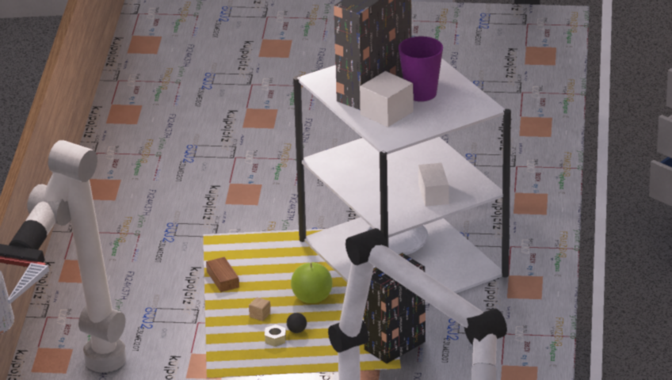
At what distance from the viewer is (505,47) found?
21.021 ft

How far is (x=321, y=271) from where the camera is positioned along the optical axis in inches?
219.27

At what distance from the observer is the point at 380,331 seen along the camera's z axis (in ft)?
17.727

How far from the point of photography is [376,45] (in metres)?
5.439

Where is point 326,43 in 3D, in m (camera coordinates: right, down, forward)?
(-0.020, -0.330, 6.440)

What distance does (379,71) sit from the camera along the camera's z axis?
5.476m

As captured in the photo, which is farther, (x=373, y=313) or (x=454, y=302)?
(x=373, y=313)

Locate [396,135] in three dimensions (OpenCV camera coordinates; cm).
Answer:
(11.4, -10.2, 539.2)

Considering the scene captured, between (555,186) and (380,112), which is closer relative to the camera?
(380,112)

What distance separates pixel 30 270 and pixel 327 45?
4.978 feet

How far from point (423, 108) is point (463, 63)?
898 mm

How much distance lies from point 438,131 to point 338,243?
461 millimetres

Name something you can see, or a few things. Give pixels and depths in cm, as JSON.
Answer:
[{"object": "cup", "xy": [421, 65], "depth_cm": 543.4}, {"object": "box", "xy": [368, 43], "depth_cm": 541.0}]

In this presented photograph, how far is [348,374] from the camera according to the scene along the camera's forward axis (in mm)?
5254

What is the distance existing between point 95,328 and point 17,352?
0.645 feet

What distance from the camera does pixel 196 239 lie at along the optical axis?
5.799 metres

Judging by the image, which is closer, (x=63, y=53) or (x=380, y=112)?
(x=380, y=112)

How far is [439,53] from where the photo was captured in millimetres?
5439
